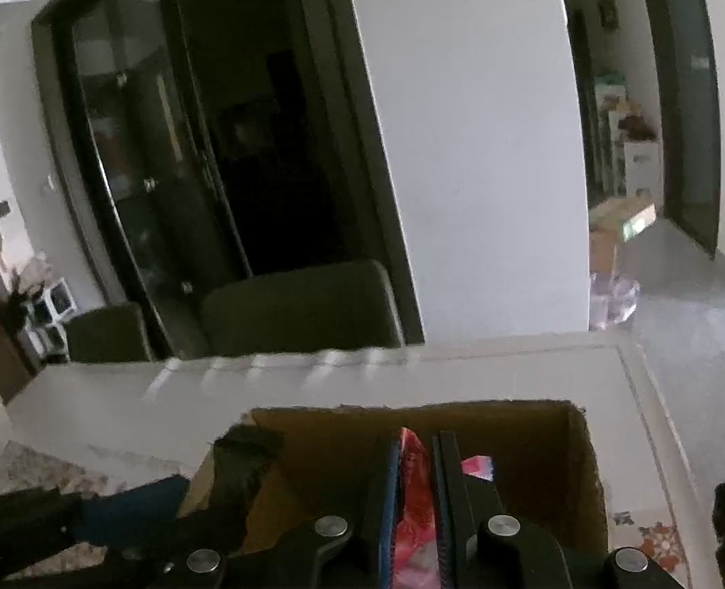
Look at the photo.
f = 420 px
| camera depth of pixel x=437, y=66 | 3.5 feet |
| camera depth of pixel x=595, y=110 | 10.2 feet |
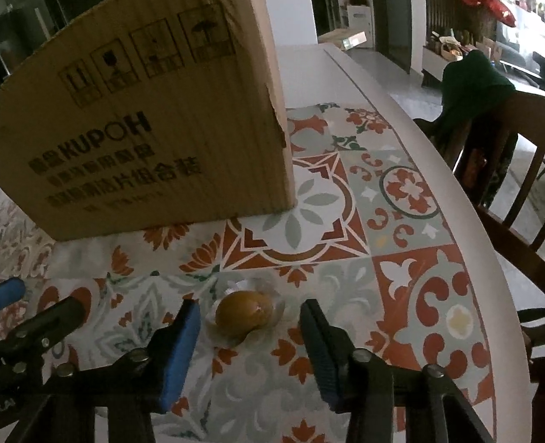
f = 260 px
| camera depth of pixel x=176, y=235 | 0.6 feet |
| camera depth of pixel x=177, y=102 | 0.3 feet |
